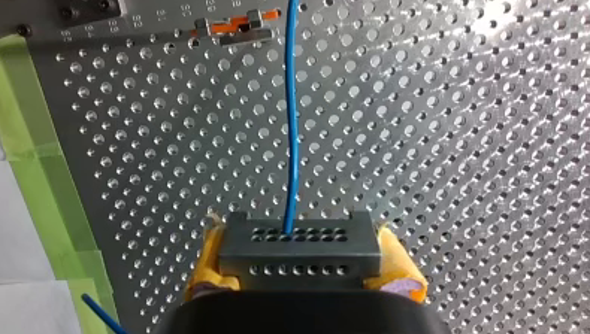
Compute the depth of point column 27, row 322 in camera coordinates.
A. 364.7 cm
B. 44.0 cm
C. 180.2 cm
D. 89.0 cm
B

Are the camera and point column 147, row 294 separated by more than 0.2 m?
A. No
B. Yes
B

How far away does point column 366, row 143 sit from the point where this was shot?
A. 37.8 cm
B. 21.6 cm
A

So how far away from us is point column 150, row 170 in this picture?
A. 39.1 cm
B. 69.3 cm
A

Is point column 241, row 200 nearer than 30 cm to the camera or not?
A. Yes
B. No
B

